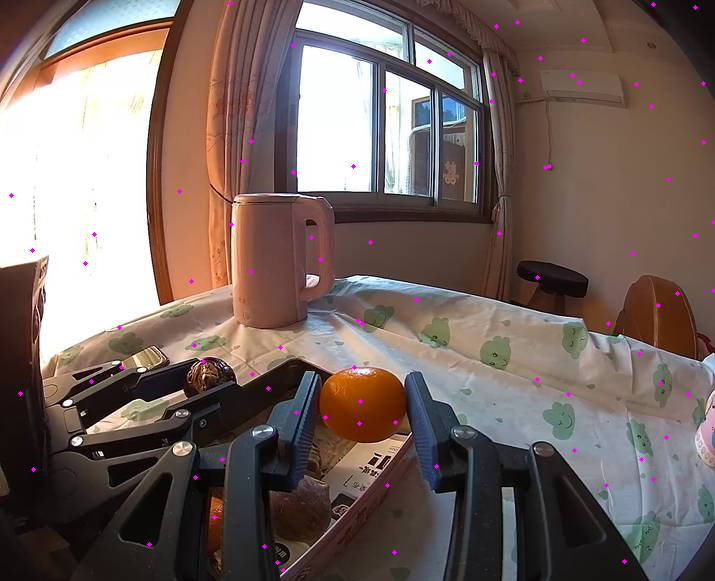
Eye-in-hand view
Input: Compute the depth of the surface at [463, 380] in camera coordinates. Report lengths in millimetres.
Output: Roughly 310 mm
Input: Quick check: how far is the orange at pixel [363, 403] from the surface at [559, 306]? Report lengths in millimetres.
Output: Roughly 2150 mm
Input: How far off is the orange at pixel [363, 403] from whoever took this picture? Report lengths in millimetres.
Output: Roughly 105 mm
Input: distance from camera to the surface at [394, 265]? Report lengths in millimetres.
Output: Roughly 1580 mm
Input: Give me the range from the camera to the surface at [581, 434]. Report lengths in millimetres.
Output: Roughly 201 mm
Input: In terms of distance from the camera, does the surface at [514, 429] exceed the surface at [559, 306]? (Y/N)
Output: N
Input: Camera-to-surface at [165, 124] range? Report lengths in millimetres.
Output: Roughly 669 mm
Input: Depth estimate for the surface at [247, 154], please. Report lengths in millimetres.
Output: Roughly 827 mm
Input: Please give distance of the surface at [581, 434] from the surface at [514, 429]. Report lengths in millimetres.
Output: Roughly 87 mm
